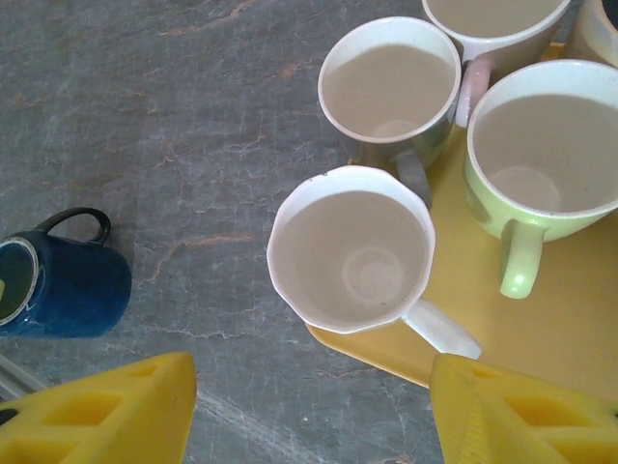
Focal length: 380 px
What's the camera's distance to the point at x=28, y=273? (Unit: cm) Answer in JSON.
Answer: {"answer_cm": 28.7}
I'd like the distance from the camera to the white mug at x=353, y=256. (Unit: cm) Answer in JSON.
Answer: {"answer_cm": 28.5}
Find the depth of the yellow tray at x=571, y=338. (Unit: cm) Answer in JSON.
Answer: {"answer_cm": 24.1}
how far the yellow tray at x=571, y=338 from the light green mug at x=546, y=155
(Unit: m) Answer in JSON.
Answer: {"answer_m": 0.120}
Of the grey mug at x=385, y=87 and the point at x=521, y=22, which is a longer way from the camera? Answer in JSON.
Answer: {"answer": "grey mug at x=385, y=87"}
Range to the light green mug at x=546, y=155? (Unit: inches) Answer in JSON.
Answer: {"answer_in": 9.8}
